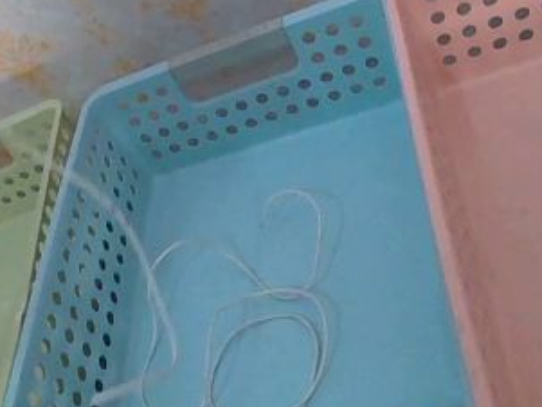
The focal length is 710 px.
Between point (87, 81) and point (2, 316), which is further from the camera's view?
point (87, 81)

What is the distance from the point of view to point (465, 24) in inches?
16.61

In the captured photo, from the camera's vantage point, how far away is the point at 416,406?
33.4 centimetres

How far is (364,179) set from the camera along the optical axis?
1.425 ft

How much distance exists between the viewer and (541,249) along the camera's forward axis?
0.358 m

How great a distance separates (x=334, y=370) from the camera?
1.185ft

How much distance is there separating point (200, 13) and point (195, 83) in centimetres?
7.0

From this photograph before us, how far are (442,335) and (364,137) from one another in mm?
151

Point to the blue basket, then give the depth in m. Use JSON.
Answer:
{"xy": [240, 71], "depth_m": 0.453}

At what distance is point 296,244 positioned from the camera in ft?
1.386

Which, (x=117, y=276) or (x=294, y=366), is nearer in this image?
(x=294, y=366)

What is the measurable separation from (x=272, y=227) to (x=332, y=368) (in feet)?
0.350

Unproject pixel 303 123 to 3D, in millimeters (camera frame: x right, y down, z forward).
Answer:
(21, -54, 479)

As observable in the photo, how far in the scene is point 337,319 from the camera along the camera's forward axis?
37.9cm

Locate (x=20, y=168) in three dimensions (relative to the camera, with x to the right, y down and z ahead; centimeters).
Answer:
(-19.1, -2.7, 52.0)

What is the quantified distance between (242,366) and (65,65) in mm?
283

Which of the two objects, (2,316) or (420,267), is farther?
(2,316)

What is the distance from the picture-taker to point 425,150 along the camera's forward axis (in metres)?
0.318
